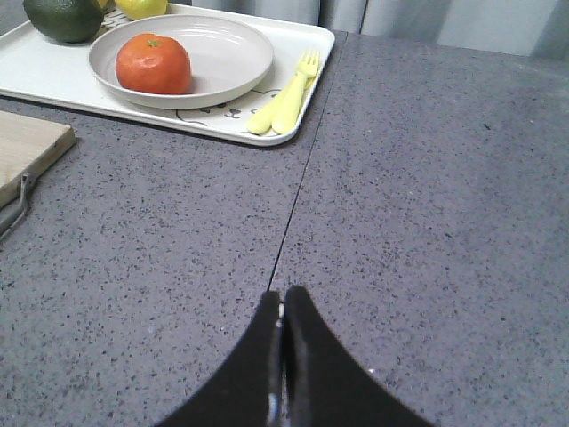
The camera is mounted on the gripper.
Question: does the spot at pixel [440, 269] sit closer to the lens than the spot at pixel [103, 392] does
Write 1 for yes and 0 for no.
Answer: 0

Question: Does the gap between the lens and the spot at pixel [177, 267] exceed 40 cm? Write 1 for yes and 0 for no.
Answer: 0

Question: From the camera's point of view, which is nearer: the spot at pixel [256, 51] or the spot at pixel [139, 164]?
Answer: spot at pixel [139, 164]

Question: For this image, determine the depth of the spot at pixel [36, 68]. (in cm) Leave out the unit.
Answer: 49.3

